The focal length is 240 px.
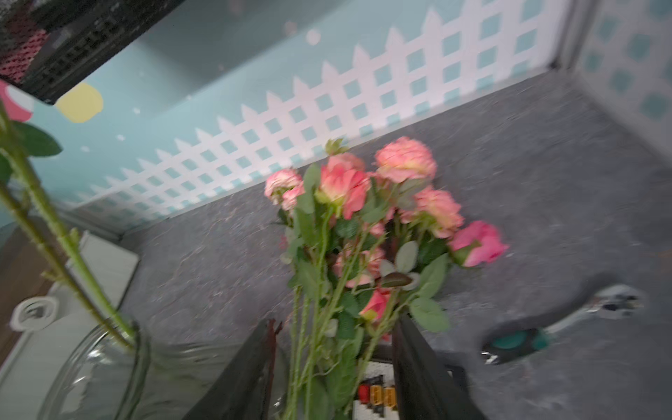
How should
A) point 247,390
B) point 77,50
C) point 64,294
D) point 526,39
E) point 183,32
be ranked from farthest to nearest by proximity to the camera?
1. point 64,294
2. point 526,39
3. point 183,32
4. point 77,50
5. point 247,390

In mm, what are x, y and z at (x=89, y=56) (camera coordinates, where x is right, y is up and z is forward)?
(-244, 139, 237)

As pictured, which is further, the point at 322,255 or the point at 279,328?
the point at 279,328

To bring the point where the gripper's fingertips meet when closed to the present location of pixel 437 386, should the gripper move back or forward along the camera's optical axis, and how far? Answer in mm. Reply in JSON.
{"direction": "back", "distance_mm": 39}

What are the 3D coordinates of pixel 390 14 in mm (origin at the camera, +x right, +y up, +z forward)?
(97, 285, 379)

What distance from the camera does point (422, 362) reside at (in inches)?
2.52

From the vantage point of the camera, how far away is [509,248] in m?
0.30

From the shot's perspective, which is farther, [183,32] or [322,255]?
[183,32]

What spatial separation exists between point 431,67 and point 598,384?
0.46 meters

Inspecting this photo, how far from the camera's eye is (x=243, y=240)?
49.9cm

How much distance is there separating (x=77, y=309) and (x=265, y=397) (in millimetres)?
667

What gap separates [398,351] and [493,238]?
0.27 m

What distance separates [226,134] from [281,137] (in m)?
0.12

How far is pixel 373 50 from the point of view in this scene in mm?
417

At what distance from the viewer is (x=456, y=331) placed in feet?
0.92

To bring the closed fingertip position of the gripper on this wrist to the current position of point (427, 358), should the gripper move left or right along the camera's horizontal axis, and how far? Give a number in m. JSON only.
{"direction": "right", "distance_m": 0.026}

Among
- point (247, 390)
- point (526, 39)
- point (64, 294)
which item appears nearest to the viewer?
point (247, 390)

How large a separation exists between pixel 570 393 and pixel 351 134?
48.4 cm

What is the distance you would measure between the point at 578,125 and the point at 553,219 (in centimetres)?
15.7

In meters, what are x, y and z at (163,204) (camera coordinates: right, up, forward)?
(-0.489, -0.003, 0.686)

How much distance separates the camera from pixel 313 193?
1.096ft

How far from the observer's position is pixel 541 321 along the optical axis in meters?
0.26

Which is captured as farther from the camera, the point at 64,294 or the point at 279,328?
the point at 64,294

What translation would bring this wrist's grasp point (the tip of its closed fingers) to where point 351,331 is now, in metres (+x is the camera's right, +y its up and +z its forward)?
(0.025, -0.094, 0.188)

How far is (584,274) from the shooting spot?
262 mm

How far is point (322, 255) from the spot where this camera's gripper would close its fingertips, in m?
0.23

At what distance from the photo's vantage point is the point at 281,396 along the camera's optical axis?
72 millimetres
